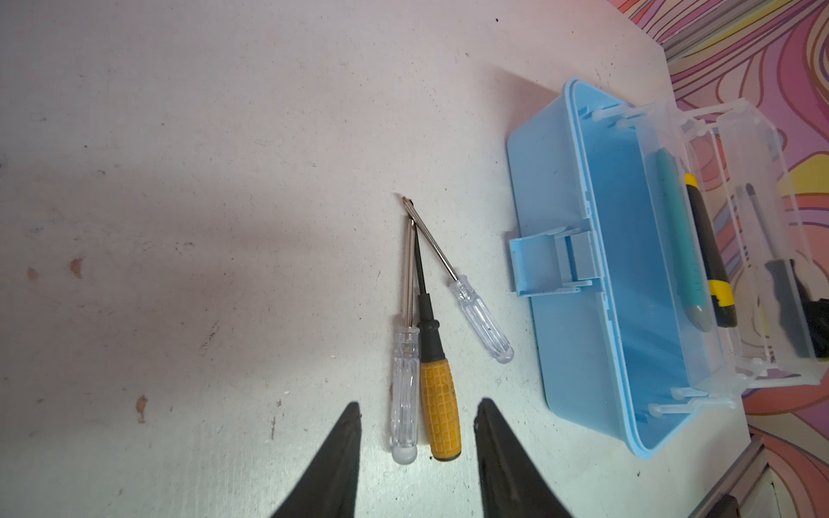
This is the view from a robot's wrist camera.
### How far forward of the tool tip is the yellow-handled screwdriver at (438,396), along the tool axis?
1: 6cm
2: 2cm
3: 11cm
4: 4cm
1

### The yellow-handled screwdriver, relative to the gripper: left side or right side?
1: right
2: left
1

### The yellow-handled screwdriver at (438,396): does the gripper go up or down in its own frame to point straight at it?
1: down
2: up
1

